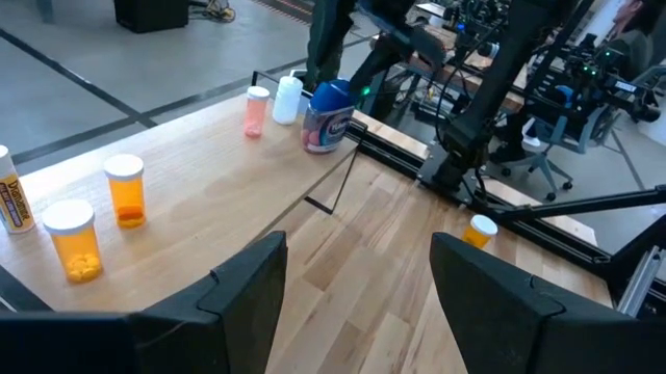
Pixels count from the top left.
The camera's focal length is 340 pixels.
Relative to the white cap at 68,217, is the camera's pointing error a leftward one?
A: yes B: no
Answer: B
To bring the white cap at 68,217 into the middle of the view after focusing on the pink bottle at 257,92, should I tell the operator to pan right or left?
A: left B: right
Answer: A
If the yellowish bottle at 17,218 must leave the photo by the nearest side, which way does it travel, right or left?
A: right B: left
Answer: B
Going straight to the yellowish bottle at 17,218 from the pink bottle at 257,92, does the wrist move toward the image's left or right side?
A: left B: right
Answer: A
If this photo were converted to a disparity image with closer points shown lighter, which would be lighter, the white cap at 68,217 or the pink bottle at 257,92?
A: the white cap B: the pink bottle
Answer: A
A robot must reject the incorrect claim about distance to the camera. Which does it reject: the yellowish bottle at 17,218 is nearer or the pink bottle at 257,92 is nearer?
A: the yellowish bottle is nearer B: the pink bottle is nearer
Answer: B
